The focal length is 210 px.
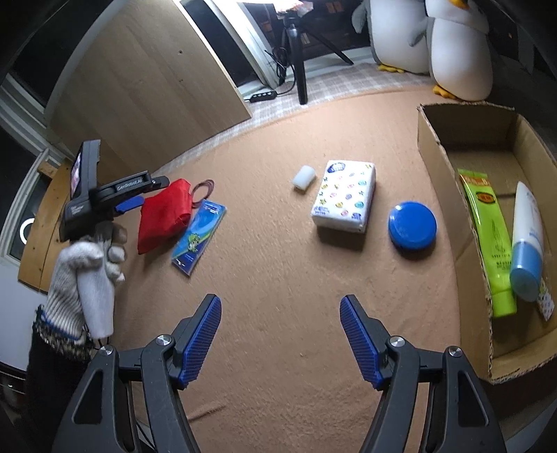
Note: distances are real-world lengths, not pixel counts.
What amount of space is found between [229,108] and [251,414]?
50.2 cm

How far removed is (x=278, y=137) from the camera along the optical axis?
321mm

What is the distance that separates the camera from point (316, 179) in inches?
10.09

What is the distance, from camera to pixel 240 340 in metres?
0.217

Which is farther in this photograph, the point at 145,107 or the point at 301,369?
the point at 145,107

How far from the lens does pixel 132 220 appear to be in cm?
44.8

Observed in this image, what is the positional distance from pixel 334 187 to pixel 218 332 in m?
0.207

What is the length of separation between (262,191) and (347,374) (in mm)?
241

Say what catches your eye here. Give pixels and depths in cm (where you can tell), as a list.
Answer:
- cardboard box (449, 129)
- tan carpet (279, 279): 22.6 cm
- blue packet (198, 237): 29.5 cm

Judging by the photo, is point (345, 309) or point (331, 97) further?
point (331, 97)

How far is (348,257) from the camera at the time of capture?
0.669ft

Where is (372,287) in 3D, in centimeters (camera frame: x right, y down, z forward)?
(8.6, 4.2, 18.3)

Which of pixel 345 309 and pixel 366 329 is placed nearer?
pixel 366 329

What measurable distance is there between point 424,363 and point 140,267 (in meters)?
0.437

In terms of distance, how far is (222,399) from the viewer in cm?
19.3

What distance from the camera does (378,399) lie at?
0.453 feet

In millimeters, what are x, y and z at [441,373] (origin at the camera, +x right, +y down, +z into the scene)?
(65, 53, 56)

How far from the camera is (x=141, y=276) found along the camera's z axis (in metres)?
0.341
